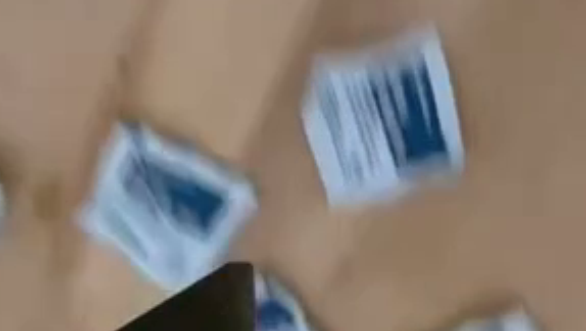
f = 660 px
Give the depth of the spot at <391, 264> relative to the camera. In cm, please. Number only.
22.8

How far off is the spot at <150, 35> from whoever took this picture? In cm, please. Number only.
21.1

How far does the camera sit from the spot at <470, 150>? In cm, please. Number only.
20.9

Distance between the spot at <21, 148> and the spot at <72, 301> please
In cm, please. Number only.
6.1

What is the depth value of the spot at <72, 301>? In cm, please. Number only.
25.4

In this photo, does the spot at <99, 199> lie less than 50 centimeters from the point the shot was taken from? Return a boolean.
True

